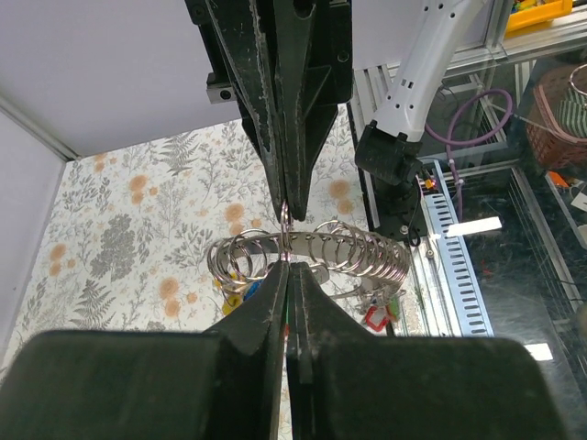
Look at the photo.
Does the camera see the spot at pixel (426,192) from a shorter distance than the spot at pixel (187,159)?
yes
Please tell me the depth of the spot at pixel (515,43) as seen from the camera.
70.2 cm
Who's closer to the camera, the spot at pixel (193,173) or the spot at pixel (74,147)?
the spot at pixel (193,173)
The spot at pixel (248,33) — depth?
13.4 cm
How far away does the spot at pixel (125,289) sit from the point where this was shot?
66.4 cm
